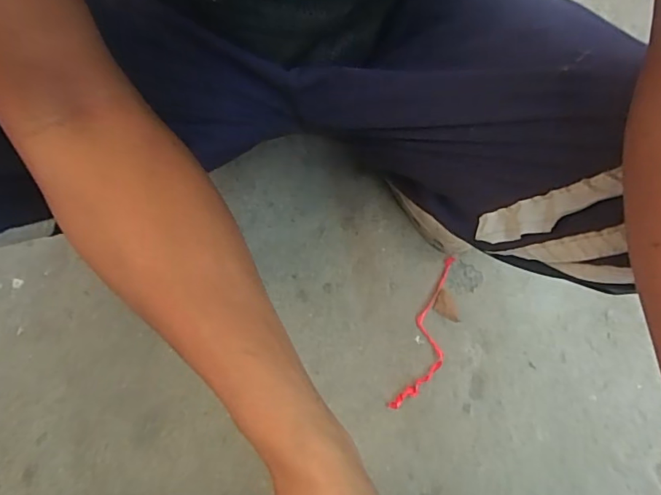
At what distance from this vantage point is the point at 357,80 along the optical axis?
353 millimetres

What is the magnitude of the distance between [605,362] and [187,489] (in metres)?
0.547

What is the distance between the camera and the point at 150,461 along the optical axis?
572 millimetres

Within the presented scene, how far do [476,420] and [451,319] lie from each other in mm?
129

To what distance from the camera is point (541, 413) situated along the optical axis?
1.963ft

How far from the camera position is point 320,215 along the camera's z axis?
2.141 feet

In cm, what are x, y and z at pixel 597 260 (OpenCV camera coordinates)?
(14.8, 0.7, 26.3)

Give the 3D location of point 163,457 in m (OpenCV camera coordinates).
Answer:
(-0.201, 0.254, 0.573)

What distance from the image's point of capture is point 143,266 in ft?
0.810

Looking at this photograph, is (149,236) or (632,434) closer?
(149,236)

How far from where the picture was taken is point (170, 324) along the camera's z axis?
24.8 centimetres

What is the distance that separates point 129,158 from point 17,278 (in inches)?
18.84

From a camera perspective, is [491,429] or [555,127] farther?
[491,429]

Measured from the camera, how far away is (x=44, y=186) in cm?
25.6

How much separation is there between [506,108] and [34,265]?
603mm

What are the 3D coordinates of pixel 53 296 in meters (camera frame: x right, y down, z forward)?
(-0.362, 0.064, 0.621)

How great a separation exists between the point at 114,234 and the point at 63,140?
0.057m

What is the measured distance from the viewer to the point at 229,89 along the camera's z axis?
385mm

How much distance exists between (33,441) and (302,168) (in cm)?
48.1

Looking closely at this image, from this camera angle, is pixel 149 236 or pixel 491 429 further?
pixel 491 429

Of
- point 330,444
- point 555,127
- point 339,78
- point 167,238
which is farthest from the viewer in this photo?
point 339,78

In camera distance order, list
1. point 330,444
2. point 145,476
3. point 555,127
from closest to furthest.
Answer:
point 330,444, point 555,127, point 145,476

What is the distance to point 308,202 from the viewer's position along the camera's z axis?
25.81 inches
